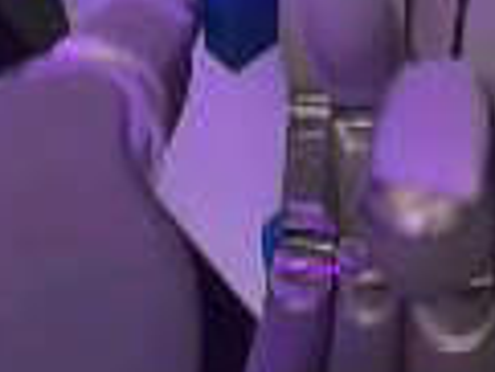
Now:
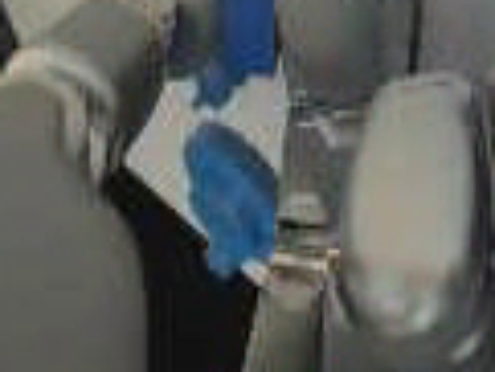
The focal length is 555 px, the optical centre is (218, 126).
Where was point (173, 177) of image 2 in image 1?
[237, 257]
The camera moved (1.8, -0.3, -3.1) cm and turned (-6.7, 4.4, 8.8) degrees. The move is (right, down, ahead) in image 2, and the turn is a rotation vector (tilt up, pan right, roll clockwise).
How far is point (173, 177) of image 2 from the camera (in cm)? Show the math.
Match in image 1: (237, 257)
Lens distortion: too large to triangulate
Depth by eye ≈ 29.3 cm
